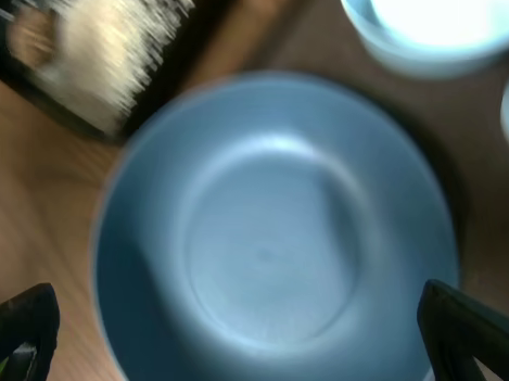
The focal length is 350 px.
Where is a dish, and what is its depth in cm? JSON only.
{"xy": [276, 238], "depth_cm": 23.4}
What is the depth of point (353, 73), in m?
0.241
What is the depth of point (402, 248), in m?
0.193
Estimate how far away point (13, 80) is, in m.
0.335
